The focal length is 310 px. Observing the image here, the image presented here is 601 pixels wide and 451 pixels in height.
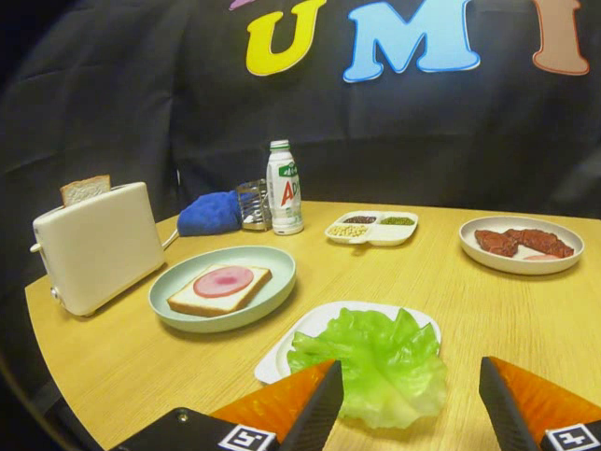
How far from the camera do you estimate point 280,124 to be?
2.913ft

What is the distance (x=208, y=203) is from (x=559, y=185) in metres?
0.833

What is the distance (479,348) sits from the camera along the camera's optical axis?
0.695 feet

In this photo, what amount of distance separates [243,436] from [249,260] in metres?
0.397

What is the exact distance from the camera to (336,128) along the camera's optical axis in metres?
0.785

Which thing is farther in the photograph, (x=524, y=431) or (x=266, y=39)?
(x=266, y=39)

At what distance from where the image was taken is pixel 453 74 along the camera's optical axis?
0.572 metres

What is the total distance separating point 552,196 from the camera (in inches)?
21.35

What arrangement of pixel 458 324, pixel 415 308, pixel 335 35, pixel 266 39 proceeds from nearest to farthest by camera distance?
1. pixel 458 324
2. pixel 415 308
3. pixel 335 35
4. pixel 266 39

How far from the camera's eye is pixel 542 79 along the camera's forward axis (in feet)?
1.514

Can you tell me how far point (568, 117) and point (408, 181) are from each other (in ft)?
1.469

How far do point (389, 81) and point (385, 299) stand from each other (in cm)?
61.9

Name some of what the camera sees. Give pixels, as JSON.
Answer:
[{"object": "ruffled pale-green lettuce leaf", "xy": [375, 366]}]

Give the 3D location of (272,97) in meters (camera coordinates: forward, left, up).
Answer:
(0.886, 0.122, 0.447)

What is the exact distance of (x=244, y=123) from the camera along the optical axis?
967 millimetres

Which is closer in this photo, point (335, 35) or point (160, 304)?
point (160, 304)

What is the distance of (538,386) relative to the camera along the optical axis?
7.6 centimetres

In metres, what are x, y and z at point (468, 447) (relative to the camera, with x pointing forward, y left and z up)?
(0.120, -0.086, -0.161)
